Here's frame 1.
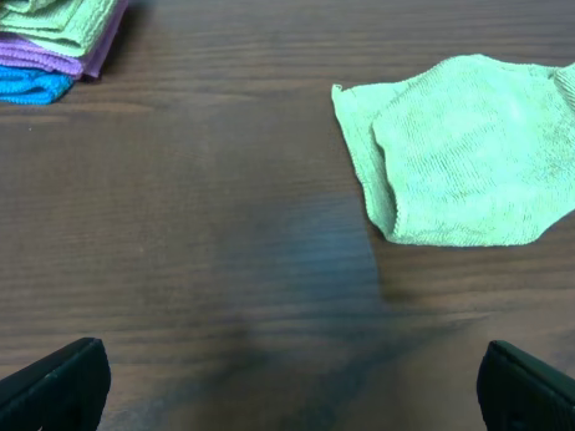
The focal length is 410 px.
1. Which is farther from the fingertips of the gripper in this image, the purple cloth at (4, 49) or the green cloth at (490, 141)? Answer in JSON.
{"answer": "purple cloth"}
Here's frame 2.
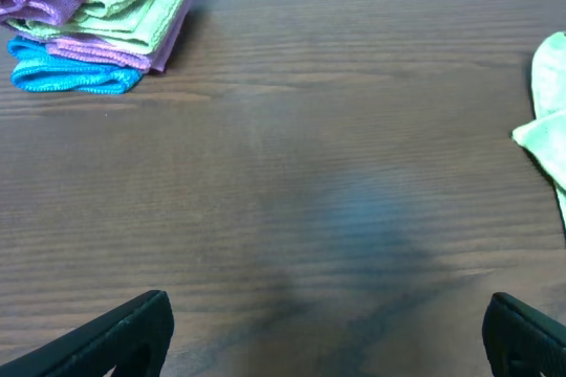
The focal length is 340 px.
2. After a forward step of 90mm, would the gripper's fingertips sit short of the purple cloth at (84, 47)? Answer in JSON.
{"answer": true}
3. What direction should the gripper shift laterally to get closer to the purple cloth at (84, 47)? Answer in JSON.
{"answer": "left"}
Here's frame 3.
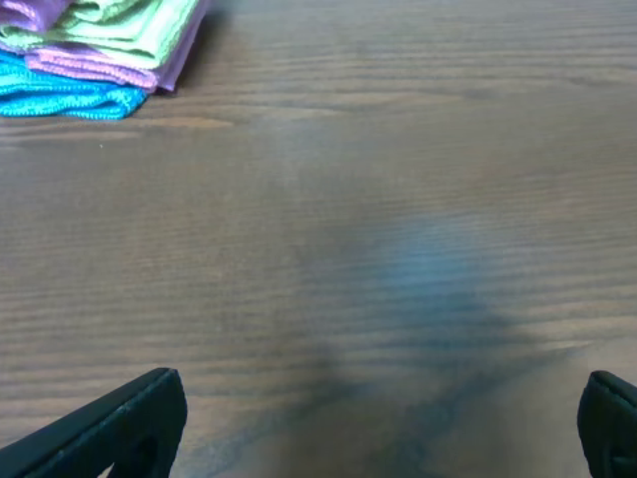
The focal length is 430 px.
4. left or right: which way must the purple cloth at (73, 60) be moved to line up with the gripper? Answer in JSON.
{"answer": "right"}
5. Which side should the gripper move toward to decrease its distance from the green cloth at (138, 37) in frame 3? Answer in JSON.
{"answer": "left"}
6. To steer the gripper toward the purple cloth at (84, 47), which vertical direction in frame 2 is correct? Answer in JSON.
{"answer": "up"}
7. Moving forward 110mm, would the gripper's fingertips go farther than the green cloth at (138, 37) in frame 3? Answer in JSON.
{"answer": false}
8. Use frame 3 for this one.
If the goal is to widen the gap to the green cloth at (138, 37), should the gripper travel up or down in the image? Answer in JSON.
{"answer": "down"}
